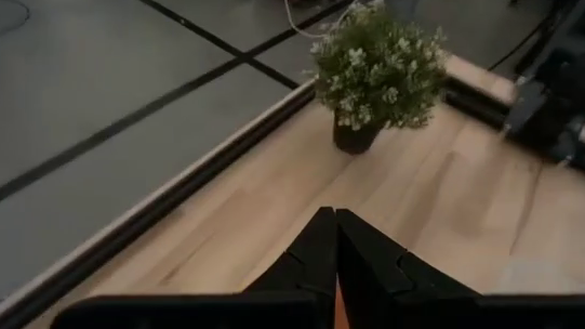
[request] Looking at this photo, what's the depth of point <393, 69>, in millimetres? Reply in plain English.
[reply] The distance from the camera to point <393, 69> is 402 millimeters.
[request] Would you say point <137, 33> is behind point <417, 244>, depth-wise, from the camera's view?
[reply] yes
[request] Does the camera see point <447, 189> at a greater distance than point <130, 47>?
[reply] no
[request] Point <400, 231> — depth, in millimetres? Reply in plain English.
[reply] From the lens, point <400, 231> is about 478 millimeters away.
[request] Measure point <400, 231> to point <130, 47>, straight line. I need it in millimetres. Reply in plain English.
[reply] Point <400, 231> and point <130, 47> sit about 2133 millimeters from each other.
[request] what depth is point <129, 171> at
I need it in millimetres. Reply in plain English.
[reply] The camera sees point <129, 171> at a depth of 1508 millimeters.
